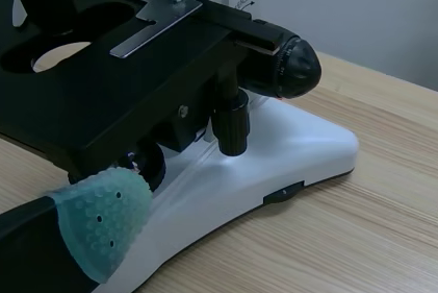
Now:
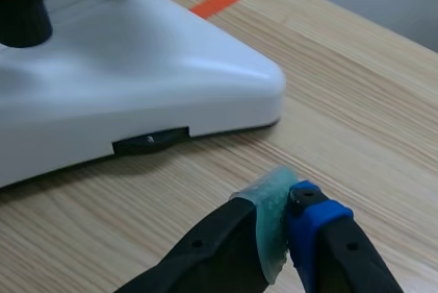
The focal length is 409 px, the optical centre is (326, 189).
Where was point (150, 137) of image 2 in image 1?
[284, 190]
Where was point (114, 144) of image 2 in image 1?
[264, 198]
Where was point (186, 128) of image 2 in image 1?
[303, 182]
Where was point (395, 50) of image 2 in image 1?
[420, 99]
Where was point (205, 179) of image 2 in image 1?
[316, 212]
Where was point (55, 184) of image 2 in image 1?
[230, 227]
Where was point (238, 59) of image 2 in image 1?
[328, 133]
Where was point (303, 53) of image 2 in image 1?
[356, 112]
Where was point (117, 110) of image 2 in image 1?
[267, 177]
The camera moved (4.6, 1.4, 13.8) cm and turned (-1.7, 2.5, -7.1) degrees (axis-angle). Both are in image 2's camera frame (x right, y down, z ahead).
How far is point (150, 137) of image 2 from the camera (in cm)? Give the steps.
In image 1: (284, 190)
Lens distortion: small
Without the rotation = (284, 190) rotated by (1.7, -2.5, 7.1) degrees = (267, 172)
Shift in x = 267 - 150 = 117 px
Pixels from centre = 267 - 326 = -59 px
Depth = (focal length * move right - pixels from centre * move ahead) / shift = (409 * 4.6 - (-59) * 13.8) / 117 = (1881.4 - (-814.2)) / 117 = 2695.6 / 117 = 23.0 cm
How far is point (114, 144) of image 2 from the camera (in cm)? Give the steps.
In image 1: (264, 198)
Lens distortion: small
Without the rotation = (264, 198) rotated by (1.7, -2.5, 7.1) degrees = (246, 177)
Shift in x = 246 - 114 = 132 px
Pixels from centre = 246 - 326 = -80 px
Depth = (focal length * move right - pixels from centre * move ahead) / shift = (409 * 4.6 - (-80) * 13.8) / 132 = (1881.4 - (-1104)) / 132 = 2985.4 / 132 = 22.6 cm
